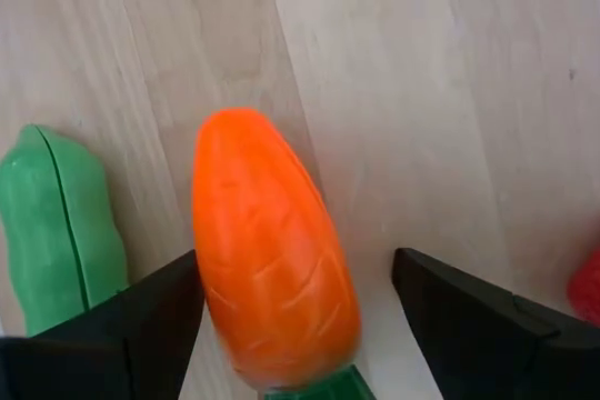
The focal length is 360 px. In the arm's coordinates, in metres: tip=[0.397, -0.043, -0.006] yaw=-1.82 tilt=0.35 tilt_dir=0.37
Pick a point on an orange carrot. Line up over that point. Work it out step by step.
Orange carrot: pixel (270, 256)
Spot straight below the gripper: (301, 262)
Offset right in the picture ≈ -0.003 m
Offset up in the picture ≈ 0.008 m
Picture right, in the arm's axes = (cos(yaw), sin(yaw)) = (cos(-1.82), sin(-1.82)) = (-0.247, -0.969)
Picture up, in the arm's axes = (-sin(yaw), cos(yaw)) = (0.969, -0.247)
Move = offset right * picture right + offset up * picture up = -0.003 * (-0.247, -0.969) + 0.008 * (0.969, -0.247) = (0.008, 0.001) m
Target = tip + move = (0.397, -0.043) + (0.008, 0.001) = (0.405, -0.042) m
Distance to move = sqrt(0.008^2 + 0.001^2) = 0.008 m
Lined up before the move (within 0.02 m)? 0.008 < 0.02, so yes
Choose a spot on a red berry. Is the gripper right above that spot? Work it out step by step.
Red berry: pixel (598, 279)
Spot straight below the gripper: (301, 262)
Offset right in the picture ≈ 0.074 m
Offset up in the picture ≈ 0.000 m
Picture right, in the arm's axes = (cos(yaw), sin(yaw)) = (cos(-1.82), sin(-1.82)) = (-0.247, -0.969)
Picture up, in the arm's axes = (-sin(yaw), cos(yaw)) = (0.969, -0.247)
Move = offset right * picture right + offset up * picture up = 0.074 * (-0.247, -0.969) + 0.000 * (0.969, -0.247) = (-0.018, -0.072) m
Target = tip + move = (0.397, -0.043) + (-0.018, -0.072) = (0.379, -0.115) m
Distance to move = sqrt((-0.018)^2 + (-0.072)^2) = 0.074 m
Lined up (within 0.02 m)? 0.074 >= 0.02, so no
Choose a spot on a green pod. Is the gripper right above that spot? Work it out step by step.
Green pod: pixel (59, 227)
Spot straight below the gripper: (301, 262)
Offset right in the picture ≈ -0.062 m
Offset up in the picture ≈ 0.013 m
Picture right, in the arm's axes = (cos(yaw), sin(yaw)) = (cos(-1.82), sin(-1.82)) = (-0.247, -0.969)
Picture up, in the arm's axes = (-sin(yaw), cos(yaw)) = (0.969, -0.247)
Move = offset right * picture right + offset up * picture up = -0.062 * (-0.247, -0.969) + 0.013 * (0.969, -0.247) = (0.028, 0.057) m
Target = tip + move = (0.397, -0.043) + (0.028, 0.057) = (0.425, 0.014) m
Distance to move = sqrt(0.028^2 + 0.057^2) = 0.064 m
Lined up (within 0.02 m)? 0.064 >= 0.02, so no
